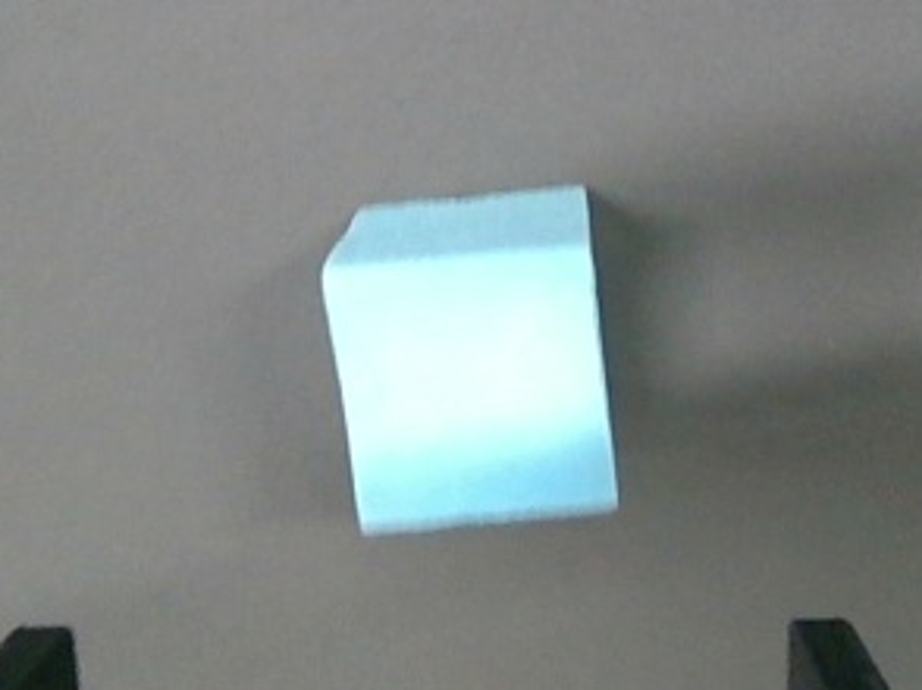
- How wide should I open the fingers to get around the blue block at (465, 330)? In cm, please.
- 5.5 cm.
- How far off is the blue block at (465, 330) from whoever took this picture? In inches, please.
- 9.9 in.
